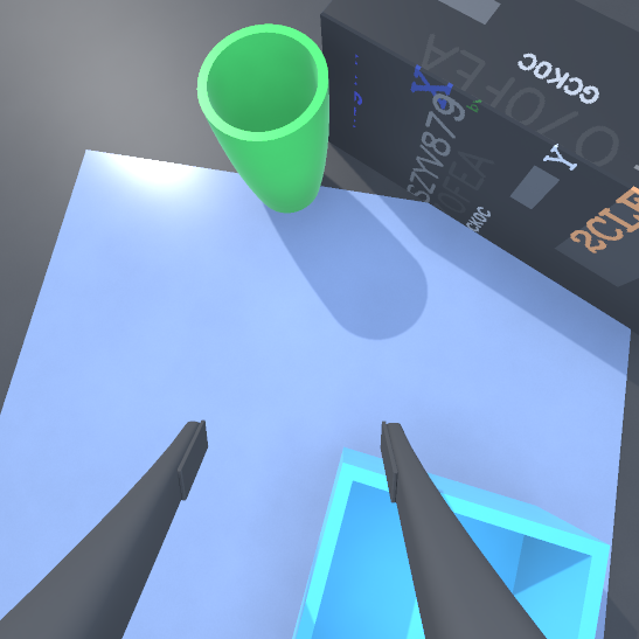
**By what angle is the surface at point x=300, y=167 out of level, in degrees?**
around 86°

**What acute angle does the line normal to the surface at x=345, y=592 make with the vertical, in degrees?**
around 0°

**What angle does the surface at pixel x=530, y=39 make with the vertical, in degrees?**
around 90°

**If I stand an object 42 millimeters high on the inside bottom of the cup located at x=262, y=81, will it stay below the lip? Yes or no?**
yes

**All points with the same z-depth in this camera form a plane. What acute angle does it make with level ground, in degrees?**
around 12°

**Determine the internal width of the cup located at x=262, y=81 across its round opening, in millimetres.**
around 42 millimeters

